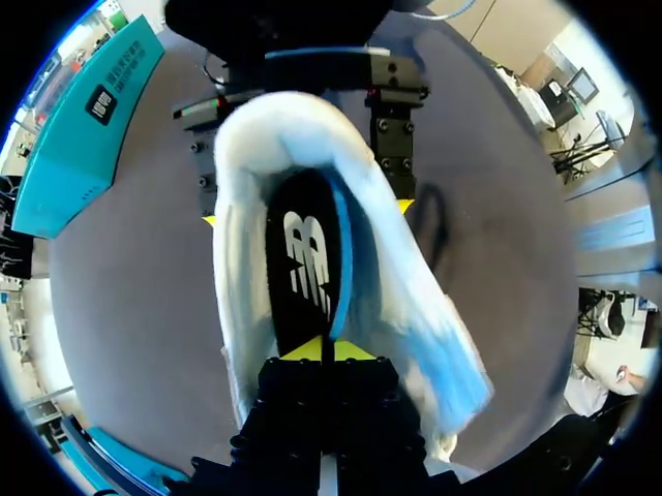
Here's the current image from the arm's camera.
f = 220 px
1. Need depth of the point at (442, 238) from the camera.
16.8 centimeters
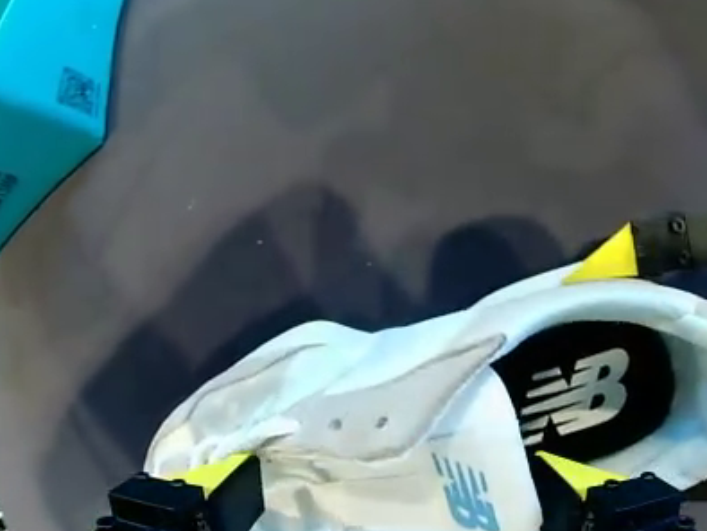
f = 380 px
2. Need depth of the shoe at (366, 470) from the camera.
9.6 centimeters
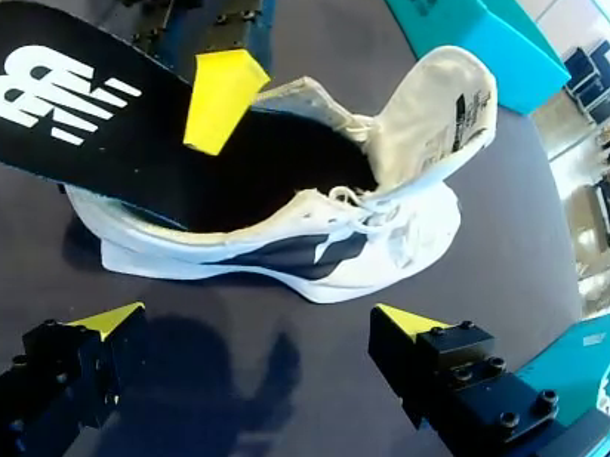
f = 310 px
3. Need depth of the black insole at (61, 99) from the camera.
6.6 centimeters
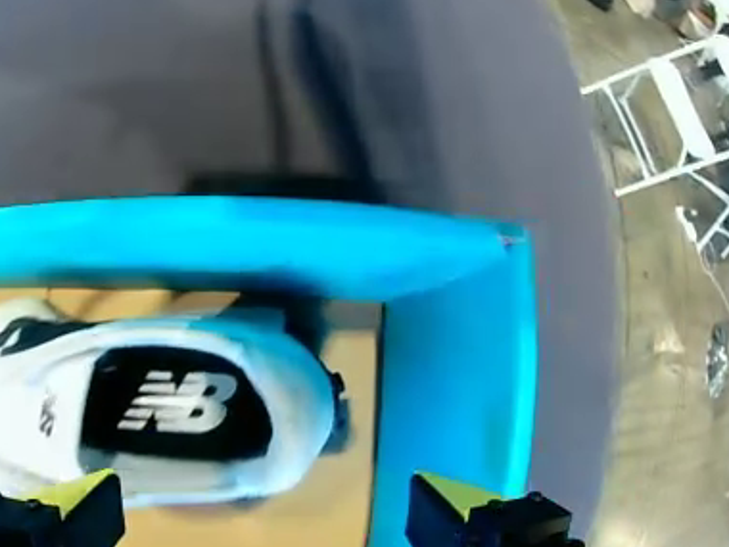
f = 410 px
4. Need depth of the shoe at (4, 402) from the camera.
9.9 centimeters
